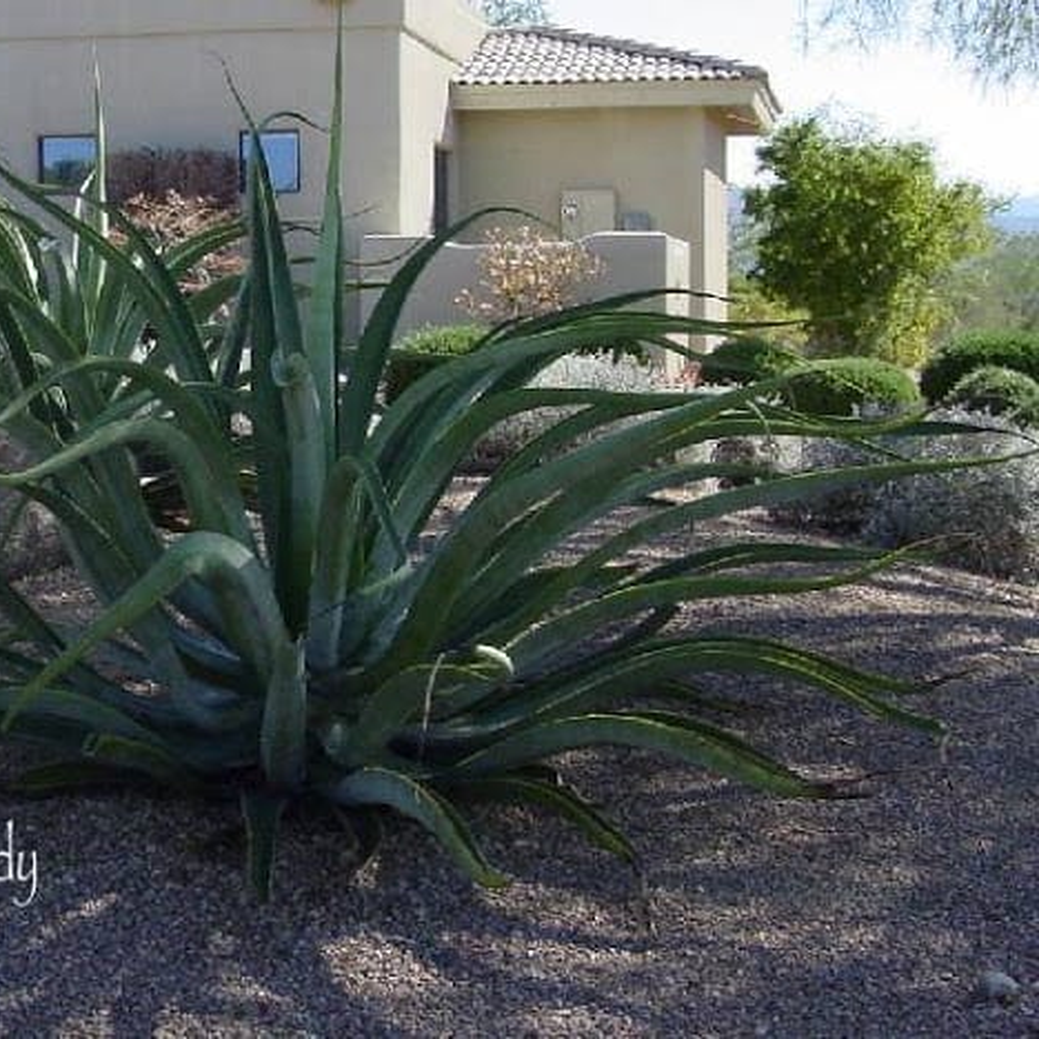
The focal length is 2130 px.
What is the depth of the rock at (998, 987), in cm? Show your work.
Opposite edges: (975, 986), (1021, 986)
Physical span ≈ 8.6 cm
Span in the image = 1021 − 975 = 46 px
Distance from the camera = focal length × physical span ÷ span in the image = 2130 × 8.6 ÷ 46 = 398.2 cm
